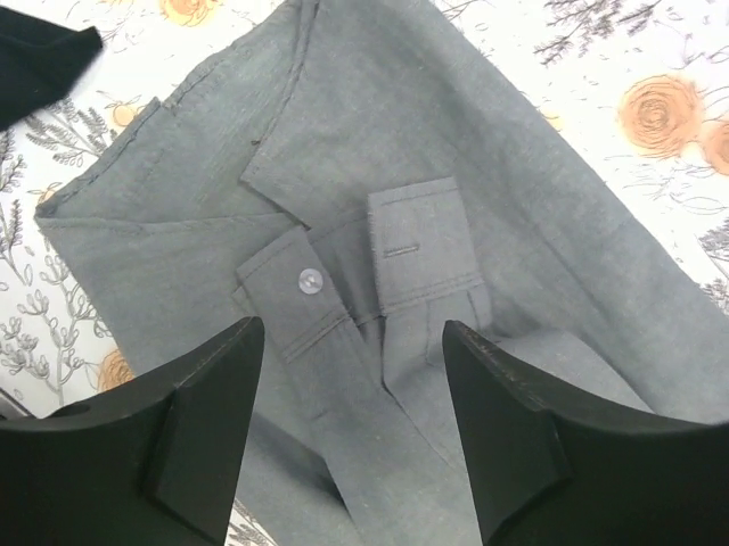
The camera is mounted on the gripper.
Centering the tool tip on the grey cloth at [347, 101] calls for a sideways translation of 0.3 centimetres to the left.
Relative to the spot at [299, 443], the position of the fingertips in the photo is higher.
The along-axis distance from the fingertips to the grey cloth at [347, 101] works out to 12.7 centimetres.
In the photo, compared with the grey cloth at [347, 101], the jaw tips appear lower.
